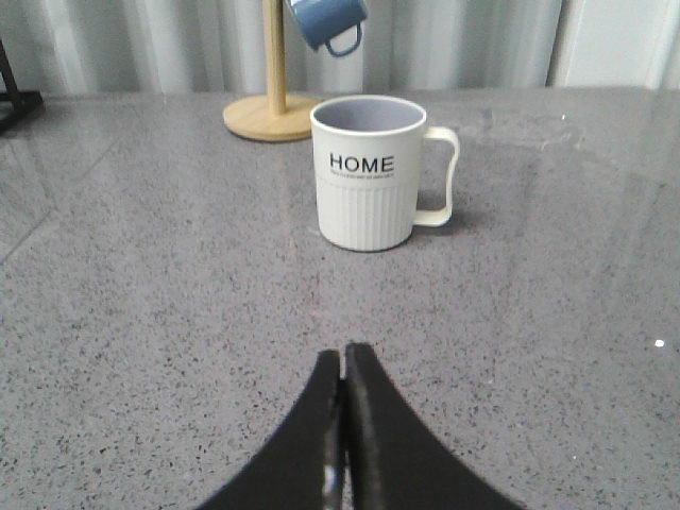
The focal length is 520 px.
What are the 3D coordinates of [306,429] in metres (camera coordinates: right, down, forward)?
(-0.005, 0.029, 0.080)

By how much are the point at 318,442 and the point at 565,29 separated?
0.797 meters

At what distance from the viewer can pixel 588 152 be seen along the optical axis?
1.849 feet

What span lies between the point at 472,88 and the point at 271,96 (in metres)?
0.337

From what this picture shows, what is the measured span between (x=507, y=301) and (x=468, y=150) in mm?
256

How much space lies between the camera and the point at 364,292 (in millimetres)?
363

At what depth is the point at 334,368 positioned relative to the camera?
102 mm

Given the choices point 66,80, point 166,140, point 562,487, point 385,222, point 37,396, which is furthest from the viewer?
point 66,80

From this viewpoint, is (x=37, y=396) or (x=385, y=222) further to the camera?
(x=385, y=222)

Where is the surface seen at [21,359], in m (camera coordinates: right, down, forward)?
(-0.185, 0.068, 0.309)

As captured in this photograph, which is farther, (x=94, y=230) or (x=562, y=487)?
(x=94, y=230)

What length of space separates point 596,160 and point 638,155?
5.2 centimetres

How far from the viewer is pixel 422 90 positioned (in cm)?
74.9

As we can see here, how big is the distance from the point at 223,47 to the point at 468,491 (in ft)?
2.577

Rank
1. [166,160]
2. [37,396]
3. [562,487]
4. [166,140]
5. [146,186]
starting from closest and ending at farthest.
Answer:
[562,487] < [37,396] < [146,186] < [166,160] < [166,140]

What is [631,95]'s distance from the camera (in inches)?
28.79

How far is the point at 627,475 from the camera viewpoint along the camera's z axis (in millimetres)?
250

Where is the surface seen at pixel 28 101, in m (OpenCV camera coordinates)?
(-0.386, -0.177, 0.661)

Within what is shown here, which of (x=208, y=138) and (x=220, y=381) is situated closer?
(x=220, y=381)

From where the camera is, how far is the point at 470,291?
0.364 metres

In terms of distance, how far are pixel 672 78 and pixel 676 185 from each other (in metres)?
0.346

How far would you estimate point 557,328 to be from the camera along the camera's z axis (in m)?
0.334

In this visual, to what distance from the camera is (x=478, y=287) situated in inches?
14.52
